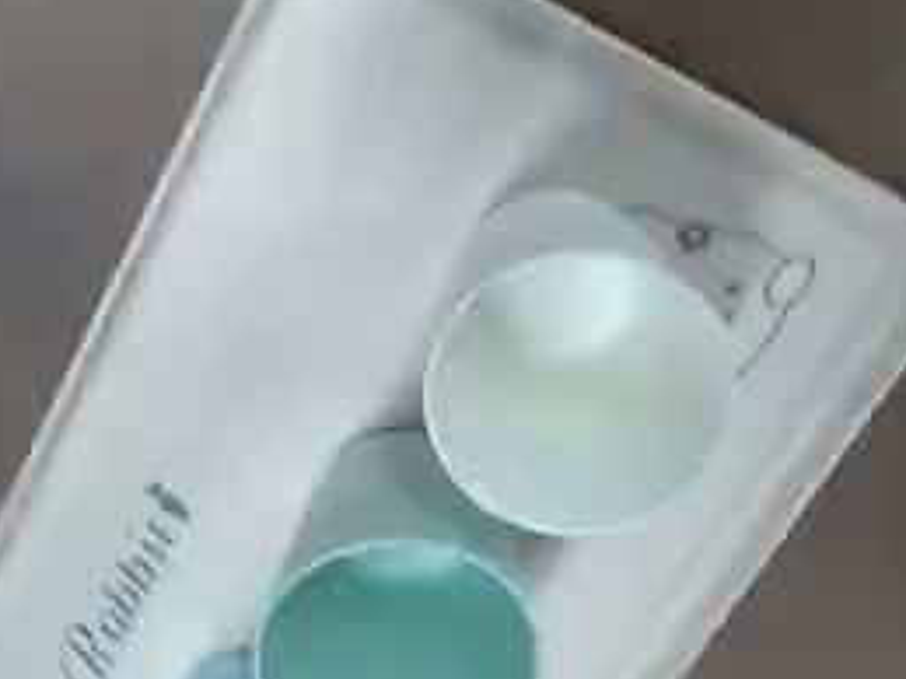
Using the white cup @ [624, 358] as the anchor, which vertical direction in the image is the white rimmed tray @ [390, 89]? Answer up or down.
up
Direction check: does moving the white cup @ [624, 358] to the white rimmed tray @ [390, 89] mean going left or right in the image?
left
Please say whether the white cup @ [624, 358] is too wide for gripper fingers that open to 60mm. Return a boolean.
true
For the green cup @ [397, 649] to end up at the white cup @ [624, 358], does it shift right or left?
right
